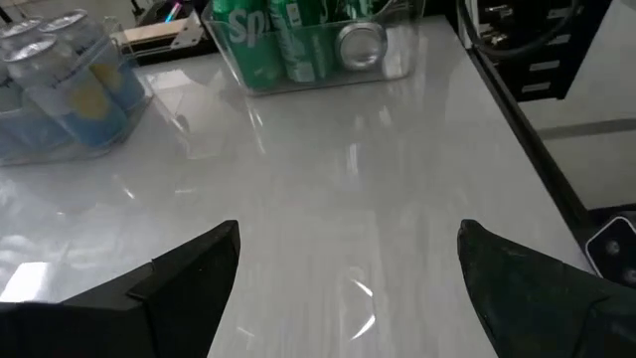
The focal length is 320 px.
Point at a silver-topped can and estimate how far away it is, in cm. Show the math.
Location: (63, 88)
Opposite edges: (45, 111), (89, 72)
Span in the image = sqrt((89 - 45)**2 + (111 - 72)**2) = 59 px
True span ~ 6.9 cm
Distance = focal length * true span / span in the image = 320 * 6.9 / 59 = 37.4 cm
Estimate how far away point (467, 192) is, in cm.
27.9
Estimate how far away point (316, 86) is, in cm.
41.2
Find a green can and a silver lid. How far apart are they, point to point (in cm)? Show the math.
Green can: at (241, 18), depth ~ 35.0 cm
Silver lid: at (361, 44), depth ~ 36.3 cm
Offset in the image plane ~ 13.4 cm
Depth offset = 36.3 - 35.0 = 1.3 cm
Straight-line distance = sqrt(offset in the image plane**2 + depth offset**2) = sqrt(13.4**2 + 1.3**2) = 13.5 cm
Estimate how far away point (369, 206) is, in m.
0.288
